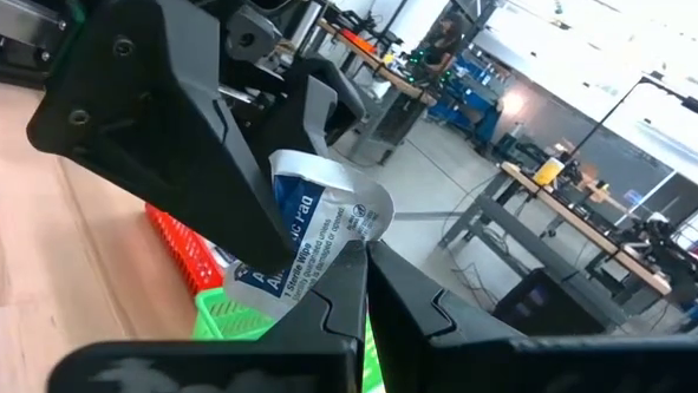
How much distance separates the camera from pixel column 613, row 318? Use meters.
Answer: Roughly 2.33m
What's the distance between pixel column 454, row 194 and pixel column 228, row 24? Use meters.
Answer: Roughly 4.27m
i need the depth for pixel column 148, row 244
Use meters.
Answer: Roughly 0.33m
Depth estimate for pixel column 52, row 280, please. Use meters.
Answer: Roughly 0.26m
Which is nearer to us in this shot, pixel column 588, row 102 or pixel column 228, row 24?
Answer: Pixel column 228, row 24
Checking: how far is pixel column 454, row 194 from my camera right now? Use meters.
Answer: Roughly 4.24m
